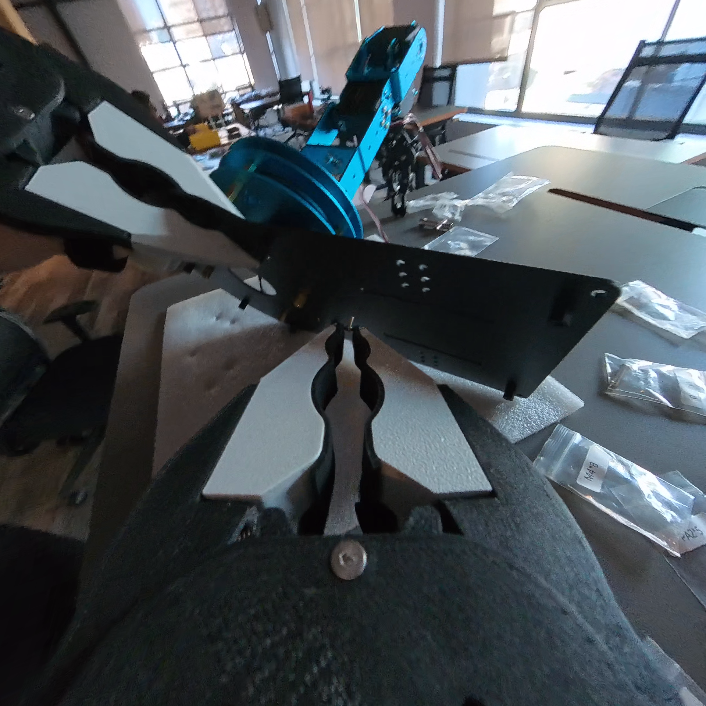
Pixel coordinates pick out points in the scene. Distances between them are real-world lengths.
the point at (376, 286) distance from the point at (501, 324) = 61 millimetres.
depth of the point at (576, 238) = 329 millimetres.
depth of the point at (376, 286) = 151 millimetres.
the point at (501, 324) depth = 133 millimetres.
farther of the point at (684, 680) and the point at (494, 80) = The point at (494, 80).
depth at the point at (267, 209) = 205 millimetres.
